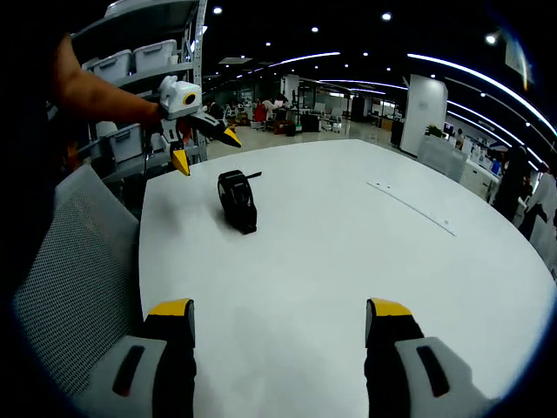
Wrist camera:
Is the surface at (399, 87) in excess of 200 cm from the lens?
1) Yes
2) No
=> 1
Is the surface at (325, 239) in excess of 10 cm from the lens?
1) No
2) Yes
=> 2
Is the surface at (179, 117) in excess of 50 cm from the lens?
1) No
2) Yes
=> 1
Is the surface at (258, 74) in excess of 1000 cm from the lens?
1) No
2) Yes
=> 1
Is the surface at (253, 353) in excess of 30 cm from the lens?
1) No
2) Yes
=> 1
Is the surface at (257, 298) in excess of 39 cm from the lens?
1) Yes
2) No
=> 2
